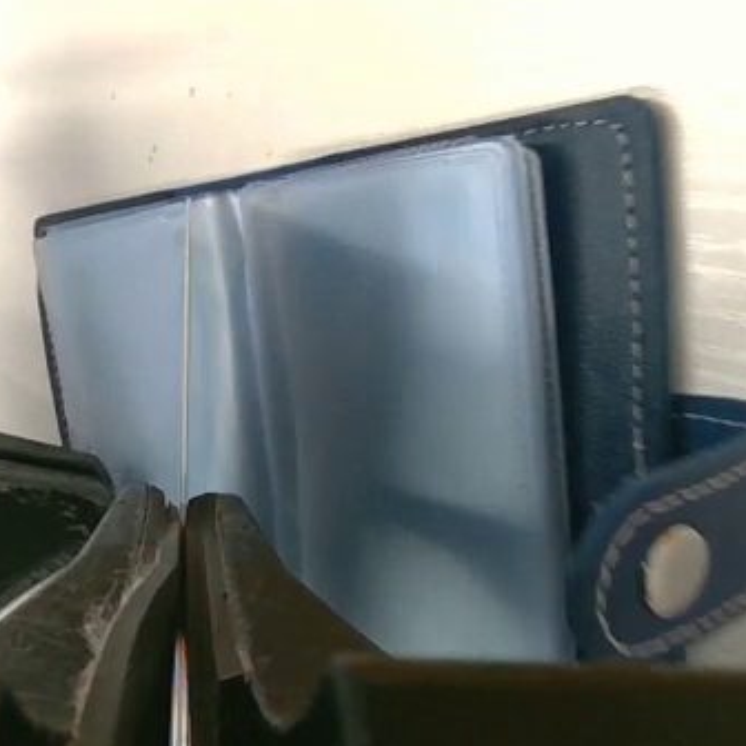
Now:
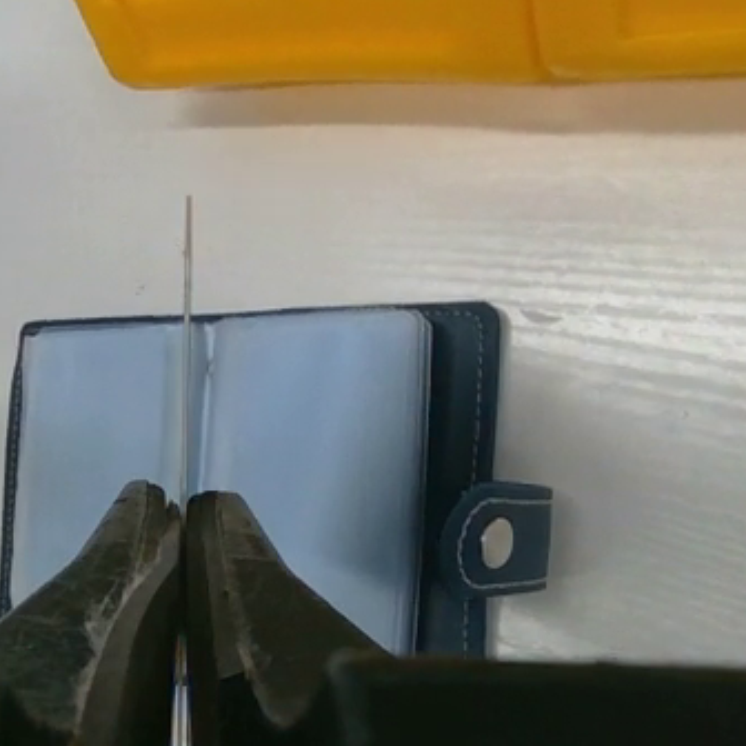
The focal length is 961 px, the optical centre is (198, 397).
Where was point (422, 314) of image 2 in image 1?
[521, 138]
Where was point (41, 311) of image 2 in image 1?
[57, 199]
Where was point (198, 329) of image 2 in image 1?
[222, 205]
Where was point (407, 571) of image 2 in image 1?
[549, 543]
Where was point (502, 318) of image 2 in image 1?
[662, 115]
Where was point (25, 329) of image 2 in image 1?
[37, 229]
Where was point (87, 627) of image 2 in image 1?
on the gripper
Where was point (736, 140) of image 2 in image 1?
out of view
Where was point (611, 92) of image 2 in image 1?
out of view
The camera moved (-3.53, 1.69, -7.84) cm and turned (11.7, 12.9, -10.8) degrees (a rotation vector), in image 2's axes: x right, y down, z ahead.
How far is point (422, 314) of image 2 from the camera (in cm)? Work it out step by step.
Match in image 1: (521, 138)
Lens distortion: small
With the camera's turn undone = (521, 138) rotated by (-11.7, -12.9, 10.8) degrees = (310, 388)
Parallax in x = 310 - 422 = -112 px
Pixels from centre = 310 - 198 = 112 px
Depth = (focal length · move right - pixels from centre · move ahead) / parallax = (961 · (-3.53) - 112 · (-7.84)) / (-112) = (-3392.33 - (-878.08)) / (-112) = -2514.25 / (-112) = 22.4 cm
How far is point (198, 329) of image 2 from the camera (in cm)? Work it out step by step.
Match in image 1: (222, 205)
Lens distortion: small
With the camera's turn undone = (222, 205) rotated by (-11.7, -12.9, 10.8) degrees = (23, 389)
Parallax in x = 23 - 198 = -175 px
Pixels from centre = 23 - 198 = -175 px
Depth = (focal length · move right - pixels from centre · move ahead) / parallax = (961 · (-3.53) - (-175) · (-7.84)) / (-175) = (-3392.33 - 1372) / (-175) = -4764.33 / (-175) = 27.2 cm
